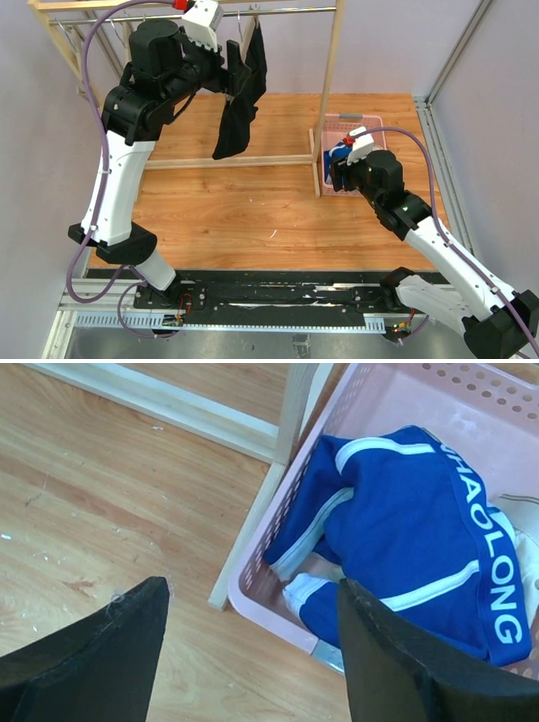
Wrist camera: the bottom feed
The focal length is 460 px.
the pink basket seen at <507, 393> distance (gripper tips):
35.4 centimeters
